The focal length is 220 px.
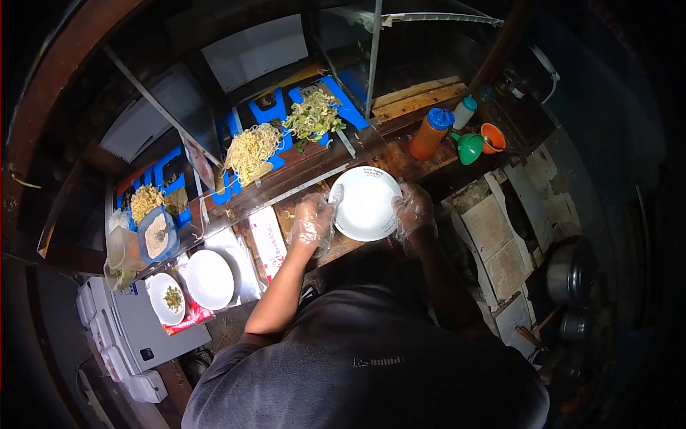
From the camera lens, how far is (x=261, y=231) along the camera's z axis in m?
0.558

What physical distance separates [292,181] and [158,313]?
627 millimetres

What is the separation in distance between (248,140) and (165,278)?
1.653 ft

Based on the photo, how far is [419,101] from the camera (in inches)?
20.60

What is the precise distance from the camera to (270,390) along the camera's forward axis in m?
0.157

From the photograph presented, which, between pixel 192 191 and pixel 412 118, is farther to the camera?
pixel 412 118

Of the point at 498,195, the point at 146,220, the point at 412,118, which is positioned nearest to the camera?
the point at 146,220

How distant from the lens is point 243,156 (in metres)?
0.441

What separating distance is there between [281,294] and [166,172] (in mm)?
479

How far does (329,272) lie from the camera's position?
4.557ft

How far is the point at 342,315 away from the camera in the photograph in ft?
1.030

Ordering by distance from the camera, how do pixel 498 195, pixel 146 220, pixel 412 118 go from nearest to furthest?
1. pixel 146 220
2. pixel 412 118
3. pixel 498 195

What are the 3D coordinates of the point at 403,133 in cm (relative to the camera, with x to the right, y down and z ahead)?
(20.4, -23.9, 62.9)

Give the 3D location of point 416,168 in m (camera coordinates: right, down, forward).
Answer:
(0.229, -0.124, 0.606)

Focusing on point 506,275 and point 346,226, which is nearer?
point 346,226

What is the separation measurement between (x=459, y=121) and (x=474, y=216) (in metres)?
0.470

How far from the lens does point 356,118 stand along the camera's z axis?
50.2 cm

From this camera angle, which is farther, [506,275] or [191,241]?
[506,275]

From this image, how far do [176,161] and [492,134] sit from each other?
1001mm

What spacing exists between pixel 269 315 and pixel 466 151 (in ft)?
2.281

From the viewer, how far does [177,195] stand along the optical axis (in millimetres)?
465

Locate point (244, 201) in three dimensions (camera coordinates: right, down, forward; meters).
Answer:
(-0.201, -0.022, 0.454)

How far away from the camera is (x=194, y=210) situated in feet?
1.481
